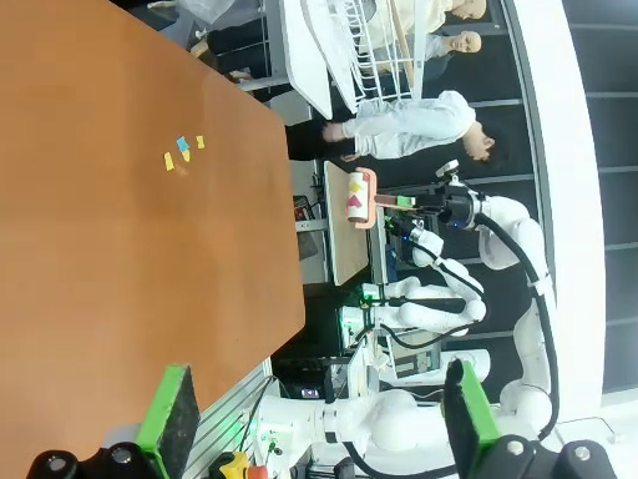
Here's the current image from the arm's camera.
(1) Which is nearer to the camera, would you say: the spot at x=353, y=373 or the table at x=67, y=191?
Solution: The table at x=67, y=191
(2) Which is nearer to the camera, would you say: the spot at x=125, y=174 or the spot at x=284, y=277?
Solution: The spot at x=125, y=174
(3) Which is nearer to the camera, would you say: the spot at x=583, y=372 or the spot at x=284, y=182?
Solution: The spot at x=284, y=182
